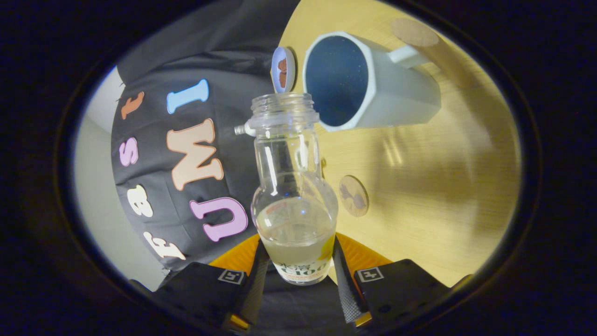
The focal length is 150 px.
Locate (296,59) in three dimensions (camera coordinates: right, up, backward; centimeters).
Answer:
(-1.8, 37.3, -31.4)

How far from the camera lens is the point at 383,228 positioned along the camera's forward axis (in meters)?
0.243

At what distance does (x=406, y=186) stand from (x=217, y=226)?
0.880 meters

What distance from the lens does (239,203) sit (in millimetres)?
733

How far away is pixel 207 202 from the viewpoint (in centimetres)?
68.1

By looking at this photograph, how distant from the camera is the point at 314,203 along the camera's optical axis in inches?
3.69

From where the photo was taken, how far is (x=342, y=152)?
12.10 inches

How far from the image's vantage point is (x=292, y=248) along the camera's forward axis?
0.308 ft

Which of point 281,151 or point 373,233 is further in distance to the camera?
point 373,233

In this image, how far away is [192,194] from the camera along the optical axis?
0.649m

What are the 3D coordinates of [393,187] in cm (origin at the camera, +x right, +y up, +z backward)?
(14.3, -2.5, -21.0)

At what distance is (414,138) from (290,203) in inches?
7.15

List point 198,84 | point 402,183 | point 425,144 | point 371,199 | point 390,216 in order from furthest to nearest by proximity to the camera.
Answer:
point 198,84
point 371,199
point 390,216
point 402,183
point 425,144

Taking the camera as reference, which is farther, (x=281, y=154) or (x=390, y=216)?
(x=390, y=216)

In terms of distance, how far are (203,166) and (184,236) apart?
540 millimetres

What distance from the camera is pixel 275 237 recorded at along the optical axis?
9.3 centimetres

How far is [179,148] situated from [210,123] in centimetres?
23.1
